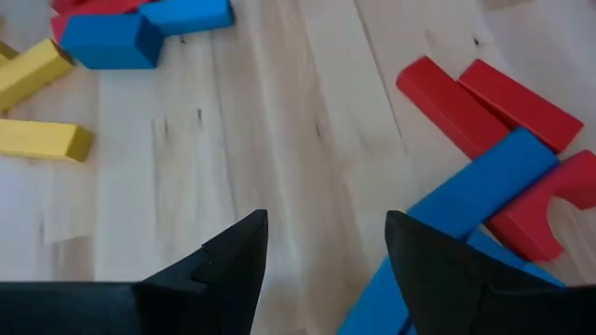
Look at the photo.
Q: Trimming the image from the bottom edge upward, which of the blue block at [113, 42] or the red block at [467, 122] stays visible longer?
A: The blue block
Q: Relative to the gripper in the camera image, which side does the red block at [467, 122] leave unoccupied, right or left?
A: Left
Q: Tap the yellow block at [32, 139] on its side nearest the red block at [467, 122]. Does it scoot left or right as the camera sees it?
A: Left
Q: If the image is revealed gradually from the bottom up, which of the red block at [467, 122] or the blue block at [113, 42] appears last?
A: The blue block
